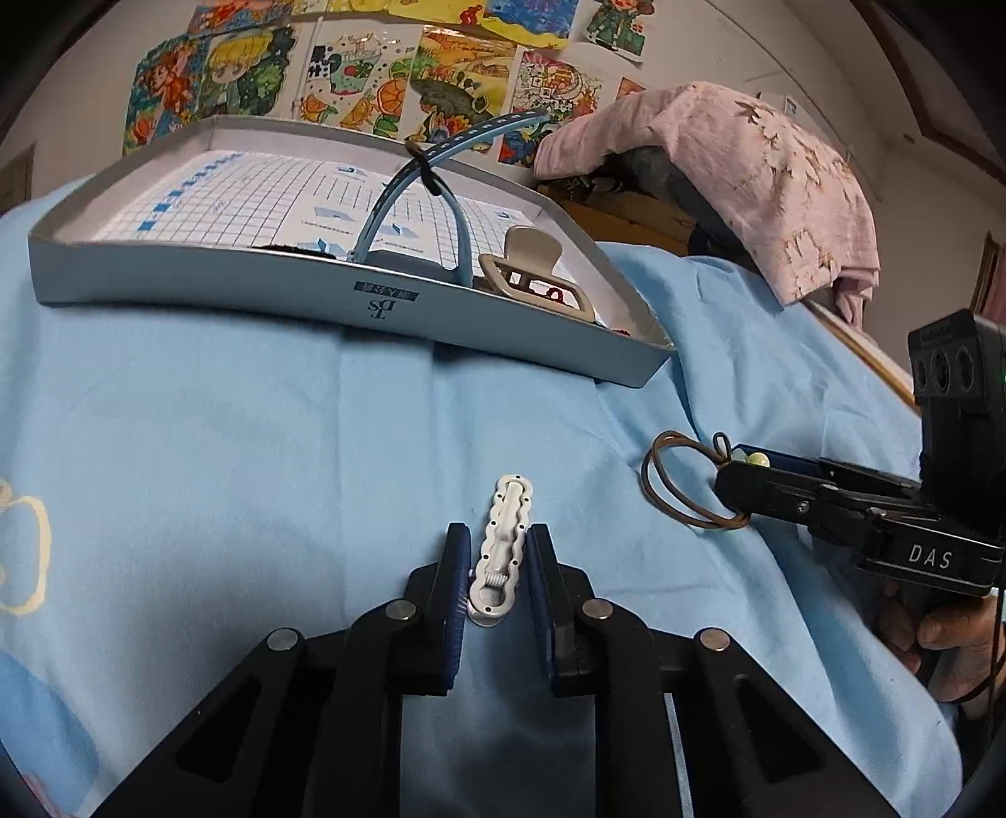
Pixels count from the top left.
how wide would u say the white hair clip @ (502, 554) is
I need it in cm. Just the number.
1.1
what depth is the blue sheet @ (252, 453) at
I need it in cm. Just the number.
9.3
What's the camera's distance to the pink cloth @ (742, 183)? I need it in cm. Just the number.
35.2
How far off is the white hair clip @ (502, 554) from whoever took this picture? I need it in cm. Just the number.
10.0
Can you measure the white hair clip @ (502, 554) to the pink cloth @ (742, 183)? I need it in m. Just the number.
0.552
